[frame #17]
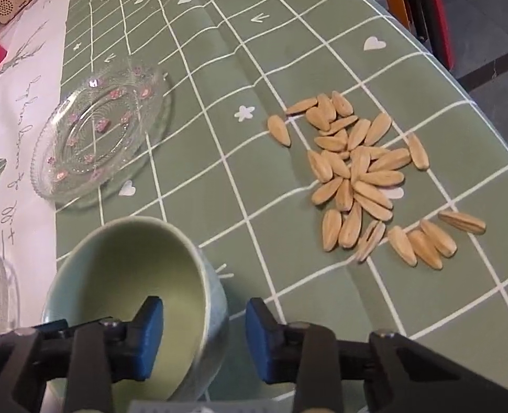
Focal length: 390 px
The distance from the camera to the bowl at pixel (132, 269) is 171 mm.
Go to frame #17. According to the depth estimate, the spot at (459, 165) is 176 mm from the camera.
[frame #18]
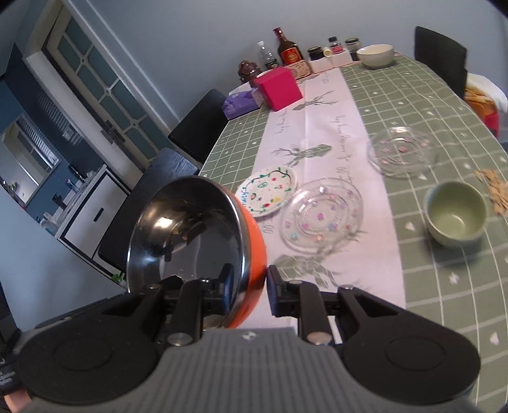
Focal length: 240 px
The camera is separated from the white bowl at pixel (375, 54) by 580 mm.
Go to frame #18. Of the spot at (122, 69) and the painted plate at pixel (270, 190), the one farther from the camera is the spot at (122, 69).
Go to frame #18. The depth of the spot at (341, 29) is 728 mm.
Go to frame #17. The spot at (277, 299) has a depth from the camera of 184 mm.
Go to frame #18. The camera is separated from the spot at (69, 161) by 1795 mm.
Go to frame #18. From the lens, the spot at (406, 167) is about 348 mm away.
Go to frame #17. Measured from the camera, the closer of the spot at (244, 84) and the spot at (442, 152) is the spot at (442, 152).
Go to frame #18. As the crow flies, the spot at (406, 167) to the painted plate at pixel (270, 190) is 274 mm.
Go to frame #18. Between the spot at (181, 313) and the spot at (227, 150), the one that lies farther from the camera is the spot at (227, 150).
